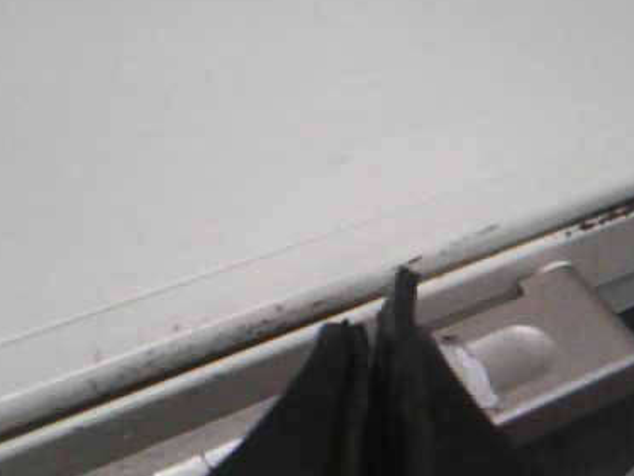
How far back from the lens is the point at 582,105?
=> It's roughly 7.3 inches from the lens.
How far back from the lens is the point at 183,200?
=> It's roughly 6.7 inches from the lens.
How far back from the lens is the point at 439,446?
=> It's roughly 3.3 inches from the lens.
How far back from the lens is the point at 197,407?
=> It's roughly 5.8 inches from the lens.
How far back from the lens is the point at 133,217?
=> It's roughly 6.6 inches from the lens.
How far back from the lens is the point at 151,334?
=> It's roughly 5.6 inches from the lens.
